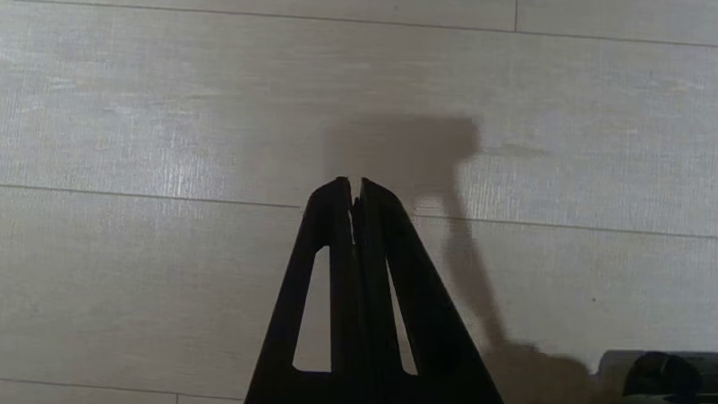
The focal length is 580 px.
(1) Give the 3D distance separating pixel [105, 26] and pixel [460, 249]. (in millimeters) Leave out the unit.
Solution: 434
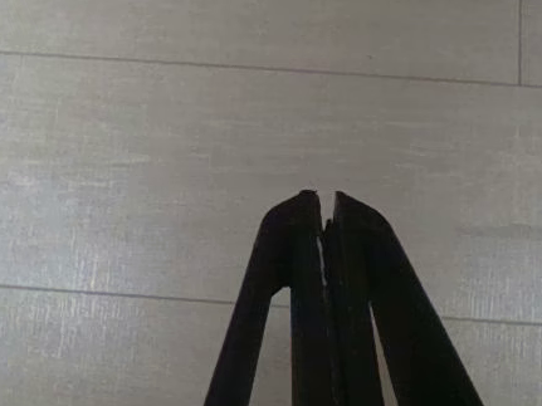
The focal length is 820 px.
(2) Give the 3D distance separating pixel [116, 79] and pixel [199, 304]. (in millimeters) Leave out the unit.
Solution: 201
